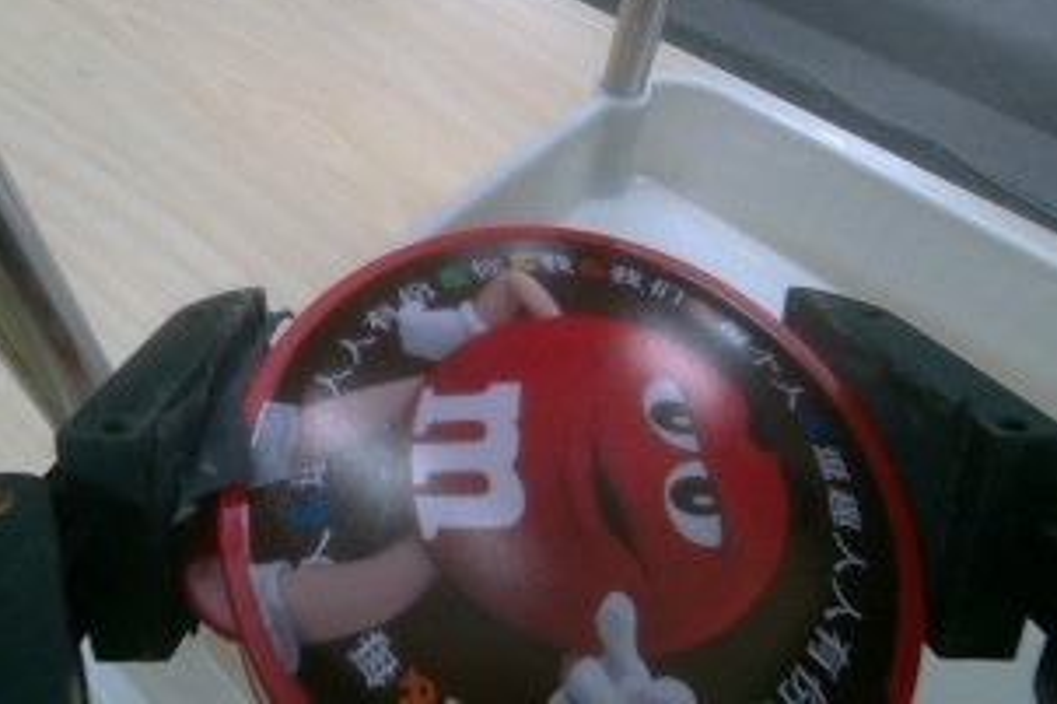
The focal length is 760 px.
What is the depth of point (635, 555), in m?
0.07
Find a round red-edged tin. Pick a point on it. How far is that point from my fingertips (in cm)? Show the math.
Where the fingertips would meet: at (513, 328), depth ≈ 11.2 cm
Round red-edged tin: at (561, 436), depth ≈ 7.6 cm
Forward = object depth - fingertip depth = 7.6 - 11.2 = -3.6 cm
Right of the fingertips ≈ 0.2 cm
Down from the fingertips ≈ 0.9 cm
Distance = √(forward² + right² + down²) = √((-3.6)² + 0.2² + 0.9²) = 3.7 cm
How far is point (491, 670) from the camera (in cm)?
6.3
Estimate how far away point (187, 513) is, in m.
0.07
